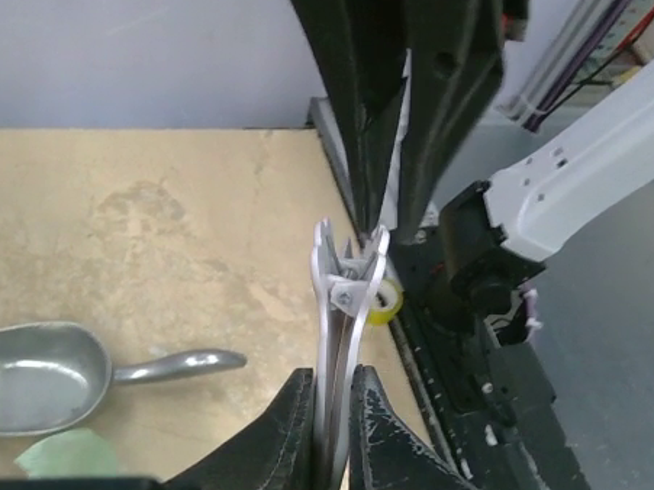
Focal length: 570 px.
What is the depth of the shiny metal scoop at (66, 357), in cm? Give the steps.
Physical size ≈ 7.3 cm
Edges: (62, 321), (74, 424)
Size in the image = sqrt((74 - 62)^2 + (424 - 321)^2) = 104 px
Depth = focal length * physical size / size in the image = 570 * 7.3 / 104 = 40.0 cm
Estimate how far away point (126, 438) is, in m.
0.41
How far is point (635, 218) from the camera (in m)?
0.75
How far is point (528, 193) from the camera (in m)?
0.40
